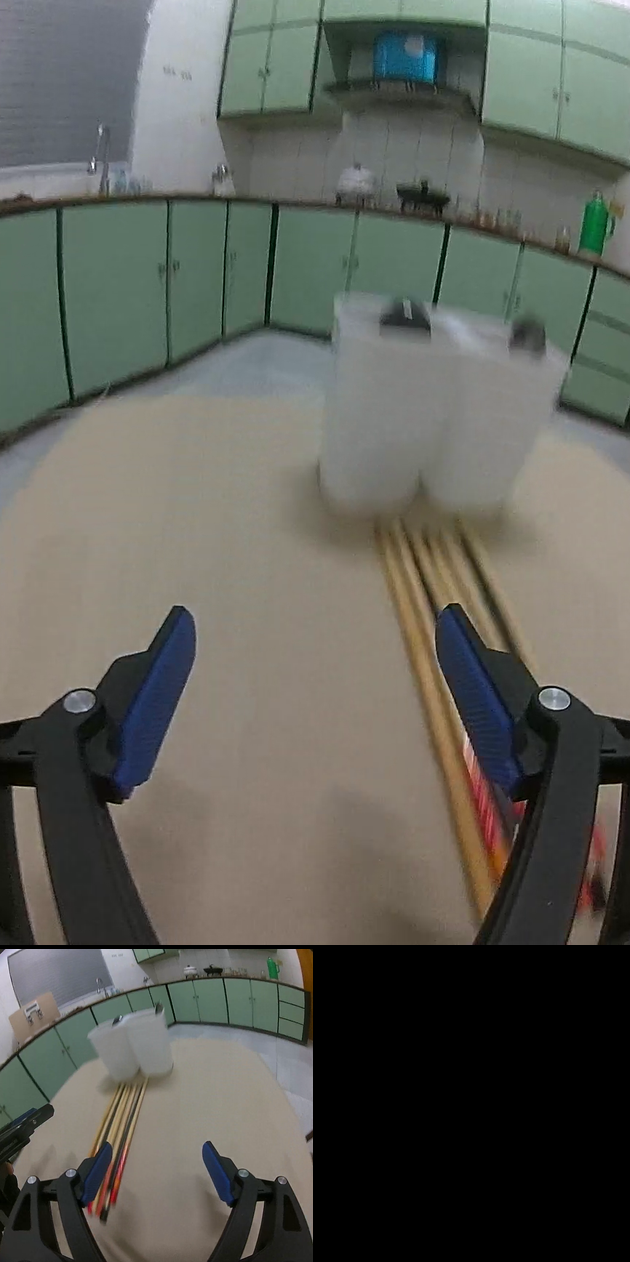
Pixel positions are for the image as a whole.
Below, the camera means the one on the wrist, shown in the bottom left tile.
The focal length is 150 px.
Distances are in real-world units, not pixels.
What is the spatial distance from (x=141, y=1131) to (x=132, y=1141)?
19 mm

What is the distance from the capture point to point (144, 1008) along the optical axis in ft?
5.431

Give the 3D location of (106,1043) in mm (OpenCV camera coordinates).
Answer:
(-93, -115, 248)

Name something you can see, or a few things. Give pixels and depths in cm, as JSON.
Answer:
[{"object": "chopsticks", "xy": [123, 1115], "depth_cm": 23.3}, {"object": "holder", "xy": [133, 1048], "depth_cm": 26.0}]

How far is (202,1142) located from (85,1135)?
0.606 feet

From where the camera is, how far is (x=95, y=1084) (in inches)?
13.26

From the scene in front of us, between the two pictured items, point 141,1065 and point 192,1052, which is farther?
point 192,1052

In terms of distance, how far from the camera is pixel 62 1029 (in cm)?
105.8

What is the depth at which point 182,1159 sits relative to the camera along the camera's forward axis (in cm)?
15.9

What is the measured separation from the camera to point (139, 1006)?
1.588 metres

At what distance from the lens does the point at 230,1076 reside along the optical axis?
0.767ft

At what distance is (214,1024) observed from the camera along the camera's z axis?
6.032 feet

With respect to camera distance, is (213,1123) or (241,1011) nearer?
(213,1123)

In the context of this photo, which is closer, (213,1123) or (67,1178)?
(67,1178)

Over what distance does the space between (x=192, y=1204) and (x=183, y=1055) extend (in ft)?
0.970

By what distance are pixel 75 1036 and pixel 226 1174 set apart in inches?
62.15

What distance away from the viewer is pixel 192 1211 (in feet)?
0.375

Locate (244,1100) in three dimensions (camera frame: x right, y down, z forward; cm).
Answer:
(12.9, -0.8, 19.1)
